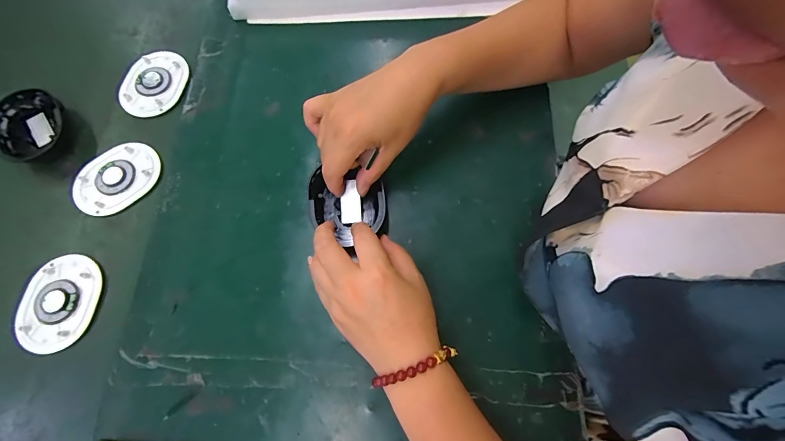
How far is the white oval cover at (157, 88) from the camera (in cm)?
42.0
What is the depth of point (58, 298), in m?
0.34
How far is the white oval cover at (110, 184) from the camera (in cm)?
38.0
